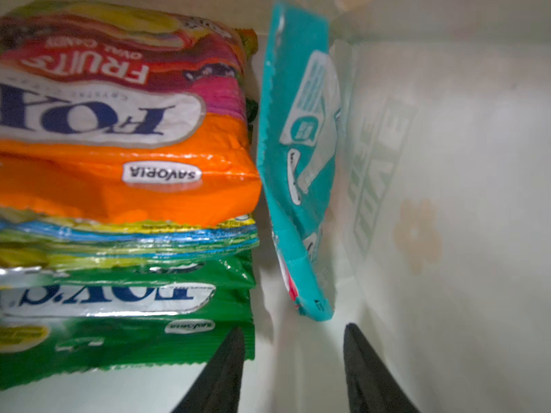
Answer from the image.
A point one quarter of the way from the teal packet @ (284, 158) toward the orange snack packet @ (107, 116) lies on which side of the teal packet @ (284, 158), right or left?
left

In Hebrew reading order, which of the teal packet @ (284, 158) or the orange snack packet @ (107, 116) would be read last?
the orange snack packet

